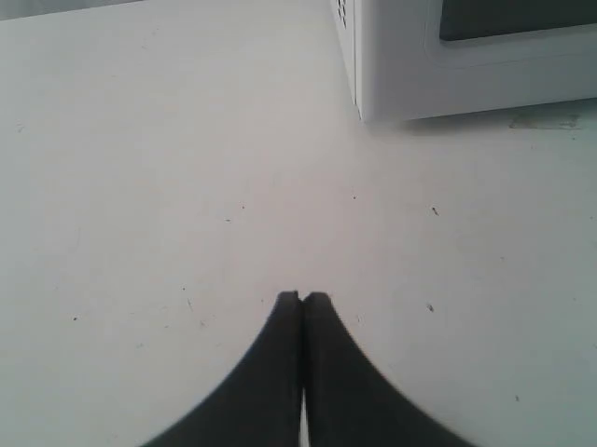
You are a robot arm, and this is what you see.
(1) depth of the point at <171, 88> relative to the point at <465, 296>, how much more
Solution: About 210 mm further away.
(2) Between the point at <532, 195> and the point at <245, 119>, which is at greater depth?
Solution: That's the point at <245, 119>.
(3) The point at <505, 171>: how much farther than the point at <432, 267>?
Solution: Around 54 mm deeper.
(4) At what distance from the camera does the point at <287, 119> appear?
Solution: Approximately 402 mm.
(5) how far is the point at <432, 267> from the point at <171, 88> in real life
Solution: About 321 mm apart.
